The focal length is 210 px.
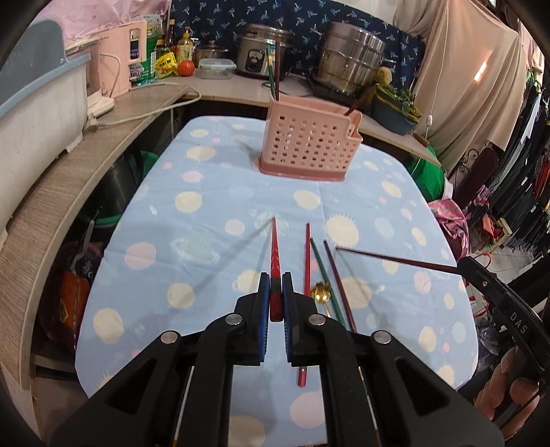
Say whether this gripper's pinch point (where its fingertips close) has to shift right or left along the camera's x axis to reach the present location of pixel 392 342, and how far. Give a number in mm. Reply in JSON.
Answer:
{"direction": "right", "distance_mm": 40}

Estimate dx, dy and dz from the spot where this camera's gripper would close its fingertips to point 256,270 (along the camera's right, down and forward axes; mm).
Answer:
(-24, 28, 141)

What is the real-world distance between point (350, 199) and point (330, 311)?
235 mm

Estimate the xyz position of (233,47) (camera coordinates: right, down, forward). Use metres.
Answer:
(-0.227, -0.940, 0.830)

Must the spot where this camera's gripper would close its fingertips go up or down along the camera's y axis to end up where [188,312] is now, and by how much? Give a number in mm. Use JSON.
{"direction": "down", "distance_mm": 69}

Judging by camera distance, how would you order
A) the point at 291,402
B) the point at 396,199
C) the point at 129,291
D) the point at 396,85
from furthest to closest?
the point at 396,85, the point at 396,199, the point at 129,291, the point at 291,402

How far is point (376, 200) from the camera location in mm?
422

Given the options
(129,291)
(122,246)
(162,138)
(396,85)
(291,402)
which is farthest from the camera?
(396,85)

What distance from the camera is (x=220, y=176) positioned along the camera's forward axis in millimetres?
373

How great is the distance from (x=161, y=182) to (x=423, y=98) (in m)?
1.348

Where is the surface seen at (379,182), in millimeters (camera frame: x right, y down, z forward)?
(258, -100, 477)

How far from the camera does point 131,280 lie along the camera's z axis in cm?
21.9

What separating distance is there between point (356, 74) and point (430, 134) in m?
0.845

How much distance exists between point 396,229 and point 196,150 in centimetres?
44.8

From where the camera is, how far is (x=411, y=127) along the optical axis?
710mm

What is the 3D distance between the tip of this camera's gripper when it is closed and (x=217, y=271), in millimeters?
151

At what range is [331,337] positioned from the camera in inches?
2.48

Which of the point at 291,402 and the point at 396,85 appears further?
the point at 396,85

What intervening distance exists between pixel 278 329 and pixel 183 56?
1120mm

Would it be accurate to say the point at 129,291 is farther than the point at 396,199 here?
No

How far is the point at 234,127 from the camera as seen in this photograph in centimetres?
51.0

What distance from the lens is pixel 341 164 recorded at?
16.10 inches

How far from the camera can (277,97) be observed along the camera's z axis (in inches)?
12.88

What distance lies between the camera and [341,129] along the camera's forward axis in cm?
33.8

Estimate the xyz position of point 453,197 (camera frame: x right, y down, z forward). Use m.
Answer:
(1.251, -0.182, 1.093)

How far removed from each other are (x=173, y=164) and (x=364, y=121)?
71.4 centimetres

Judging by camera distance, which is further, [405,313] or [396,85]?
[396,85]
